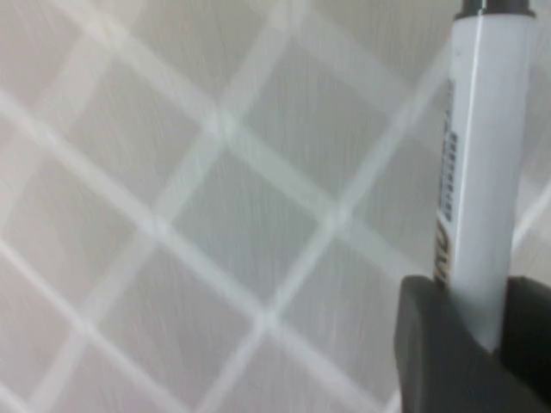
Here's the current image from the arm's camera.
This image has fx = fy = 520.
Input: I'd like the distance from the camera to the spot at (136,270). Use a full sentence.
Output: The range from the camera to the spot at (136,270) is 0.189 metres.
Input: The spot at (331,219) is it farther from camera than the spot at (485,284)? Yes or no?
Output: Yes
Input: Is distance camera to the spot at (319,392) smaller than 0.3 metres? Yes or no?
Output: Yes
Input: What's the z-distance of the spot at (524,344) from the camera? Use a full sentence.
Output: The distance from the camera to the spot at (524,344) is 0.100 metres.
